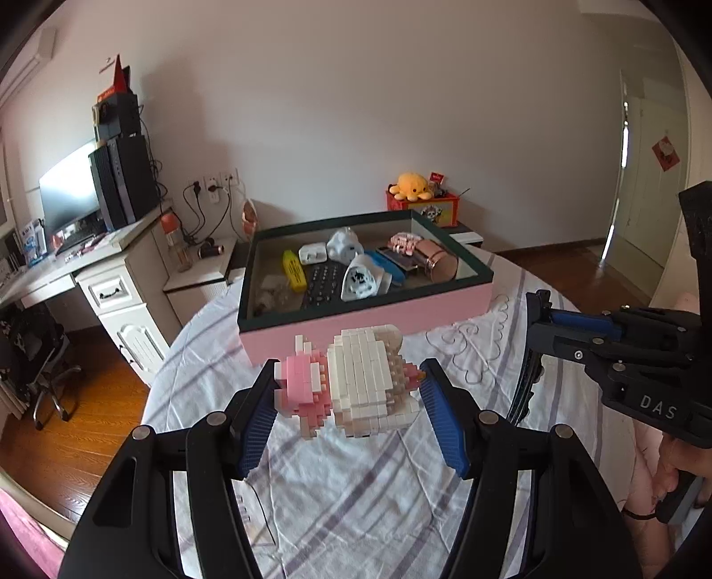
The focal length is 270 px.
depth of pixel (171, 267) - 40 inches.
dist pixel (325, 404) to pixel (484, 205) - 70 inches.
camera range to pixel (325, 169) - 48 inches.
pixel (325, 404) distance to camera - 4 inches.
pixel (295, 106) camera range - 40 inches.
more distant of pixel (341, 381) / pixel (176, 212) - Pixel (176, 212).
